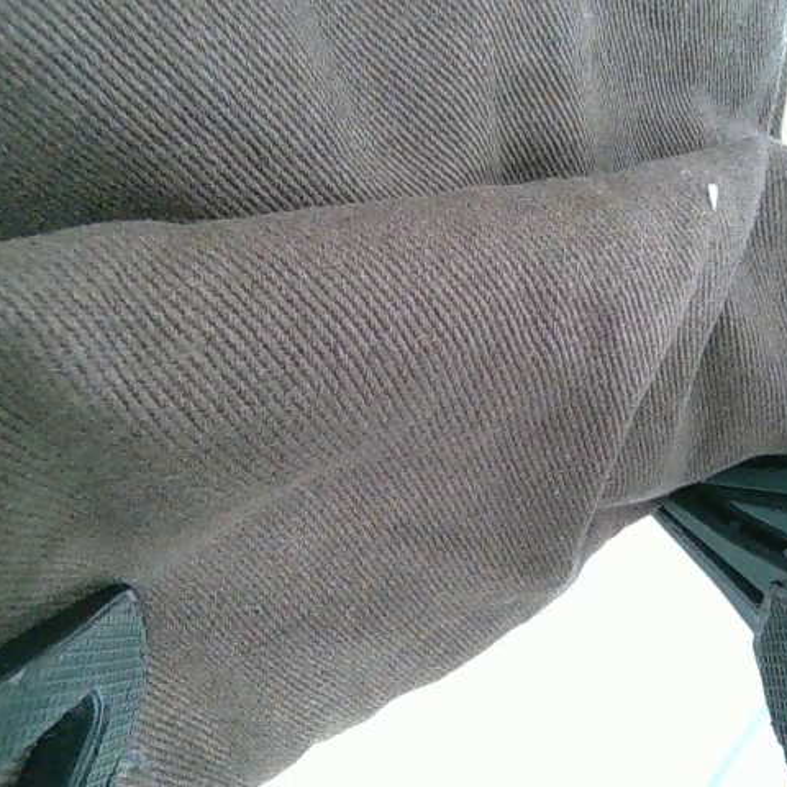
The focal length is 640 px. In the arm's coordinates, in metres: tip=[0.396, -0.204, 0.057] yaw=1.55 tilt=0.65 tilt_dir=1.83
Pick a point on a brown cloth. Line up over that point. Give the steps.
Brown cloth: at (387, 312)
Going straight down, the gripper lands at: (393, 574)
Offset right in the picture ≈ -0.006 m
Offset up in the picture ≈ 0.047 m
Picture right, in the arm's axes = (cos(yaw), sin(yaw)) = (cos(1.55), sin(1.55)) = (0.021, 1.000)
Picture up, in the arm's axes = (-sin(yaw), cos(yaw)) = (-1.000, 0.021)
Move = offset right × picture right + offset up × picture up = -0.006 × (0.021, 1.000) + 0.047 × (-1.000, 0.021) = (-0.047, -0.005) m
Goal = tip + move = (0.396, -0.204) + (-0.047, -0.005) = (0.349, -0.209) m
Distance to move = √((-0.047)² + (-0.005)²) = 0.047 m
Lined up before the move (within 0.02 m)? 0.047 ≥ 0.02, so no
